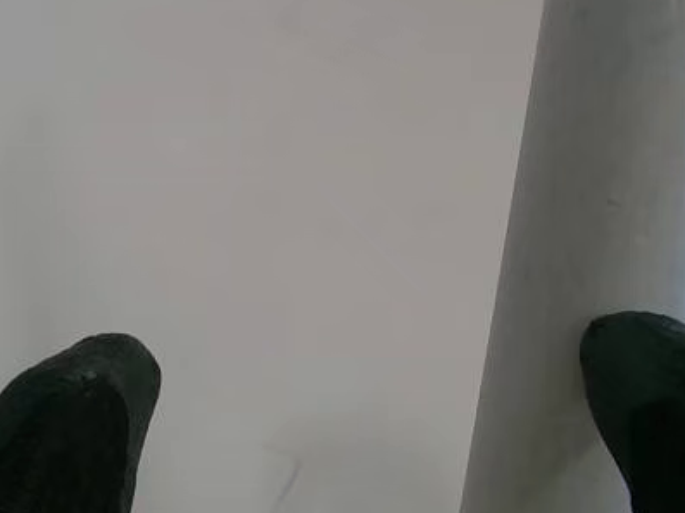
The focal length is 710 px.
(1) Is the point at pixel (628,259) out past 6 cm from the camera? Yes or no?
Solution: yes
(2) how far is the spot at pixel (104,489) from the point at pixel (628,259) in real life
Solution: 7.5 cm
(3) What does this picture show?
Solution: Two dark gripper fingertips reach in from the bottom corners in front of a plain pale surface, with a greyer strip along the right side.
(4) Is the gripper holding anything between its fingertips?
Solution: No, nothing is being held.
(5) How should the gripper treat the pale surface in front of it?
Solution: Touch it lightly, if at all, so the fingertips don't scuff or mark it.
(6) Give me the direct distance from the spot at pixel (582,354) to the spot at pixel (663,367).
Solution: 1.8 cm
